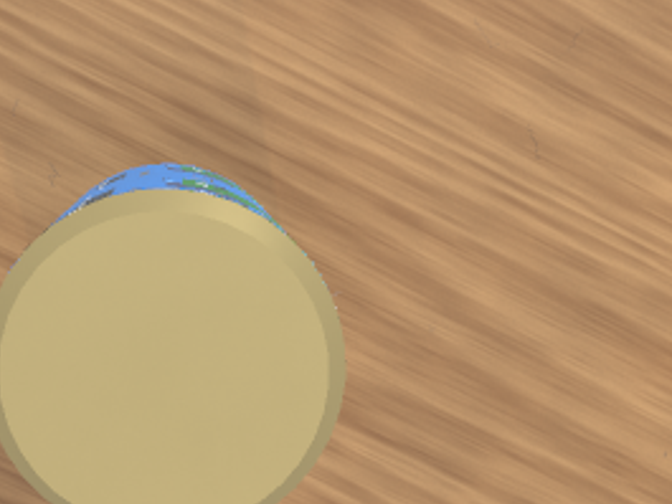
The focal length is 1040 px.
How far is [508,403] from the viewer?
33.1 centimetres

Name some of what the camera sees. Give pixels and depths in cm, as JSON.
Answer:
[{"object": "can", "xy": [163, 358], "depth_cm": 20.2}]

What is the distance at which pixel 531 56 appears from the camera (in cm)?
31.8

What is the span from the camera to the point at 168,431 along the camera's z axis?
0.668ft

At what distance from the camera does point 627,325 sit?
333 millimetres

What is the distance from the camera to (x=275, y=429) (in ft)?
0.679

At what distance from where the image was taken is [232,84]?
0.305 m

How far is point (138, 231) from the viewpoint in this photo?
198mm
